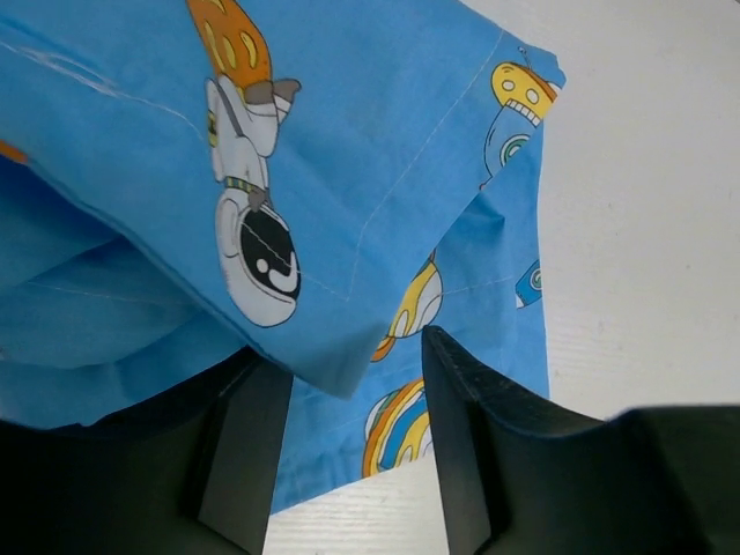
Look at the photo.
Q1. Compute the distance between the fingertips and the placemat at (335, 347). Use centimeters. Reply in plain English.
A1. The Euclidean distance from the gripper fingertips to the placemat at (335, 347) is 1.8 centimeters.

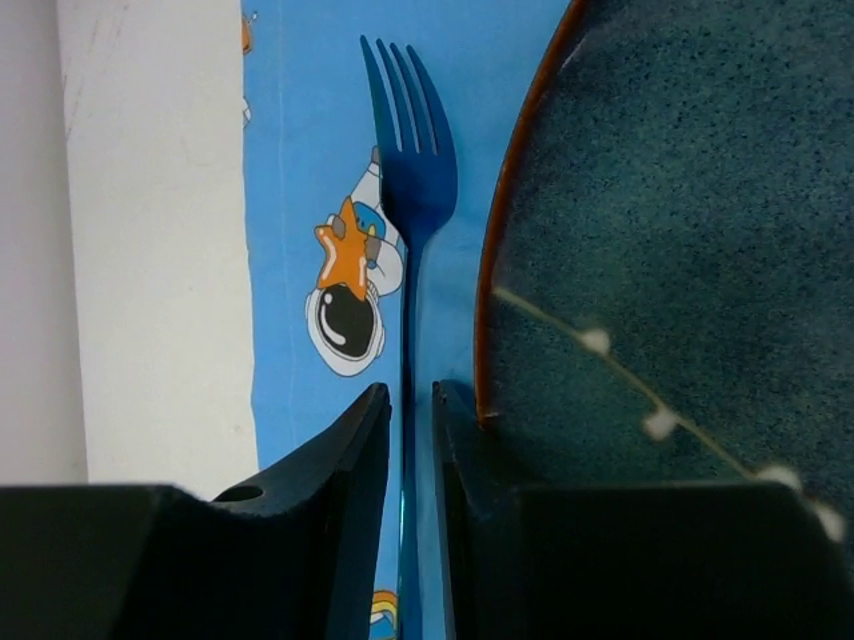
Q2. Compute the distance between the fingertips and the round dark teal speckled plate at (667, 240). Use centimeters. Reply in plain English.
A2. The Euclidean distance from the gripper fingertips to the round dark teal speckled plate at (667, 240) is 7.9 centimeters.

